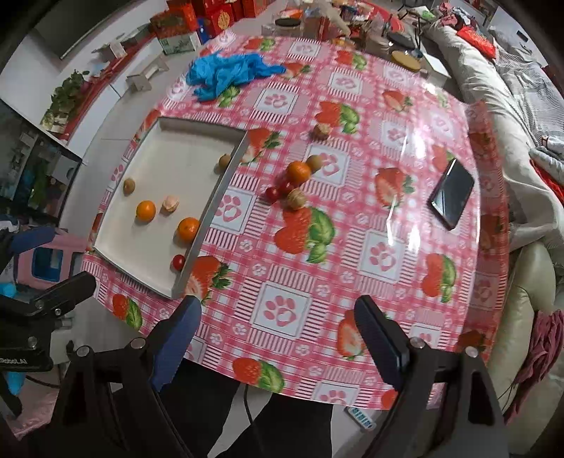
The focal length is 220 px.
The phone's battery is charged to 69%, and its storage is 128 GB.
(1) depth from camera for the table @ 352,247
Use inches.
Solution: About 12.6 inches
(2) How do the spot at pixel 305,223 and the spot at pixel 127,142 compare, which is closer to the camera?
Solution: The spot at pixel 305,223
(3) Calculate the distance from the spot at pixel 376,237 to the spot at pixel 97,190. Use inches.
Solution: About 59.6 inches
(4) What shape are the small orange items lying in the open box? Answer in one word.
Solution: Round
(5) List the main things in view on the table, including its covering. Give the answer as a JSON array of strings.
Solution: ["patterned tablecloth", "shallow white box", "blue cloth", "black phone", "small orange fruits", "small red round items", "small brown round items"]
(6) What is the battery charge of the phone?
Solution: 69%
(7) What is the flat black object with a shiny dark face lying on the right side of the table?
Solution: A phone
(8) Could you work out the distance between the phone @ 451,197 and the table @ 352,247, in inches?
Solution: About 9.6 inches
